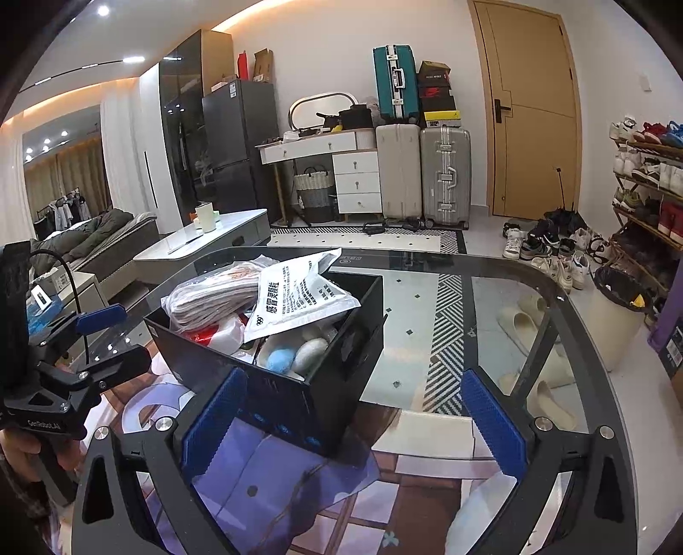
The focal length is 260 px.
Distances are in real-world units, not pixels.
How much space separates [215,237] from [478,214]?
203.1 cm

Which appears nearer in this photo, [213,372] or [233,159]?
[213,372]

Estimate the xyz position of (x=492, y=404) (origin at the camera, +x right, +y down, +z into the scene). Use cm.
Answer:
(4.9, 3.8, 7.7)

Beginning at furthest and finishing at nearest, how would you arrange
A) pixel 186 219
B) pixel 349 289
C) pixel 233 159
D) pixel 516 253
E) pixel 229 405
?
pixel 186 219 → pixel 233 159 → pixel 516 253 → pixel 349 289 → pixel 229 405

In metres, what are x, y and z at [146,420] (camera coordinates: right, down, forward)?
(-0.193, 0.116, 0.165)

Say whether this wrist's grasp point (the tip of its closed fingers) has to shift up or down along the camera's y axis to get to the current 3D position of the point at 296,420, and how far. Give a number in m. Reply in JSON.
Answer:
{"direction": "down", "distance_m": 0.034}

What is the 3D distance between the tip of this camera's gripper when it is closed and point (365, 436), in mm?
69

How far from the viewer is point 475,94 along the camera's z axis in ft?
4.91

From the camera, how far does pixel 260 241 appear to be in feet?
4.04

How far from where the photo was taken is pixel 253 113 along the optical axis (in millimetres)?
1778

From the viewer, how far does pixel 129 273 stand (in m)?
1.31

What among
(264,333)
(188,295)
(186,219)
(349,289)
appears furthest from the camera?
(186,219)

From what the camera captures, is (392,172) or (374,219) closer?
(392,172)

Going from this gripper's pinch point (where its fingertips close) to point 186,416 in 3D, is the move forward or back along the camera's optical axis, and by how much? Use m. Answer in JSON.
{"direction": "back", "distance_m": 0.063}

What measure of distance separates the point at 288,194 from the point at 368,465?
245.2 centimetres

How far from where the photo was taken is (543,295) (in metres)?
0.31

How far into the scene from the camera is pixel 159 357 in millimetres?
239

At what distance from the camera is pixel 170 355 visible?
0.582 feet

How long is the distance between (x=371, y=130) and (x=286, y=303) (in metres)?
1.87

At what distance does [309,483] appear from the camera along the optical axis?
0.435 feet

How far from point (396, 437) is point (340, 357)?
0.07 meters

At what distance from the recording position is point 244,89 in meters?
1.58

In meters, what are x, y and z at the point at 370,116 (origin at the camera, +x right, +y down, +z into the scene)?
(0.120, -1.313, 1.597)

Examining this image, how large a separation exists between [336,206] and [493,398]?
6.961 feet

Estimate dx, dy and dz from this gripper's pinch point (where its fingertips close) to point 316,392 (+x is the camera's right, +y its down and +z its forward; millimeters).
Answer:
(-19, 10, -10)

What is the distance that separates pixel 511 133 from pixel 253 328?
2.39 metres

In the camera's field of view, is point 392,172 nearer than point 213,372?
No
